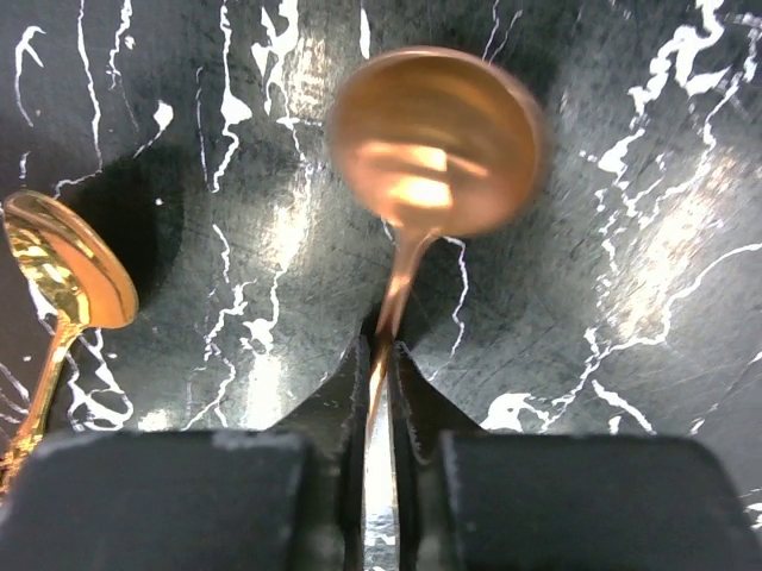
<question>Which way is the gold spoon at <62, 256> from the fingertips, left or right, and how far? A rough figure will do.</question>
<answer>83 mm to the left.</answer>
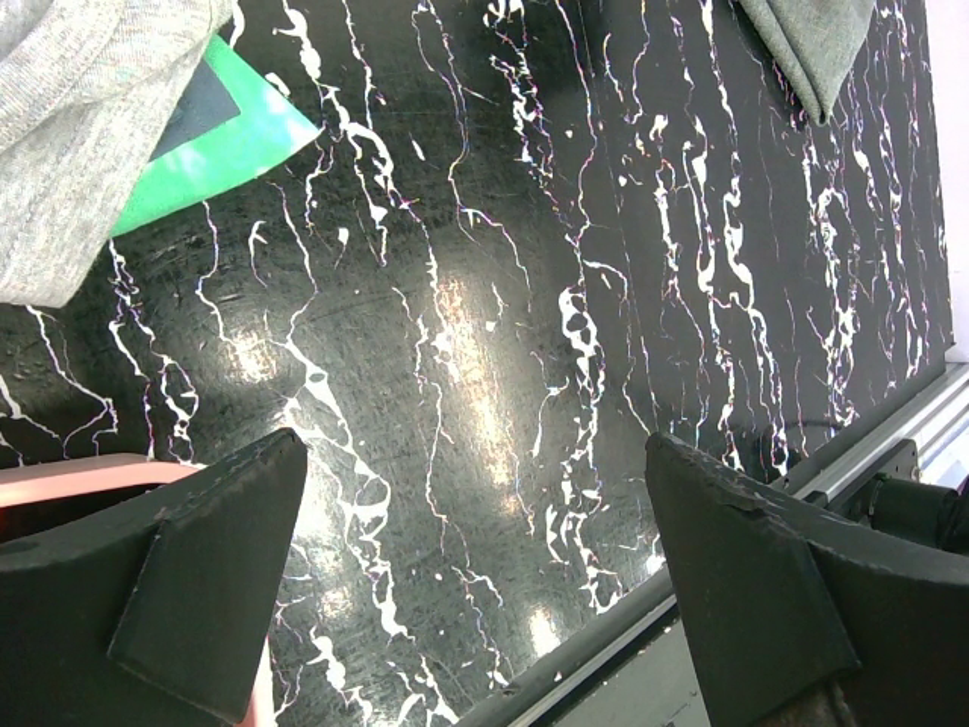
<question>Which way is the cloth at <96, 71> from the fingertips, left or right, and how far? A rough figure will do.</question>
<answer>111 mm to the left.</answer>
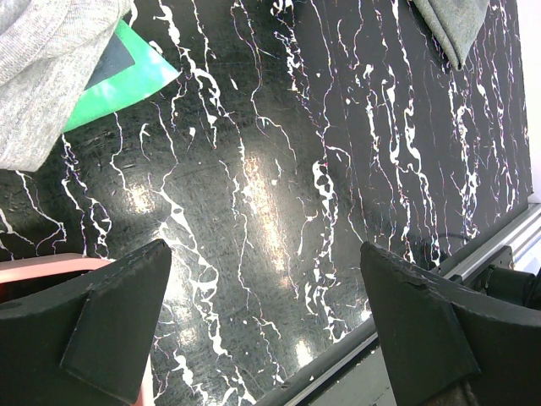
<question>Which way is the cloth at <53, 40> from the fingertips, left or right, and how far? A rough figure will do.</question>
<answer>111 mm to the left.</answer>
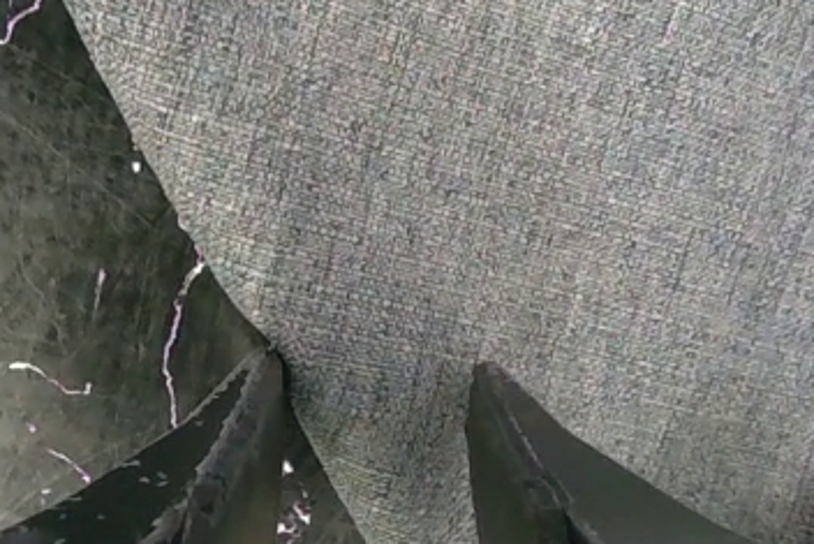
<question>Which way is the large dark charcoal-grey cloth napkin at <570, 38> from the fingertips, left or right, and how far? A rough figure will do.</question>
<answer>33 mm to the right.</answer>
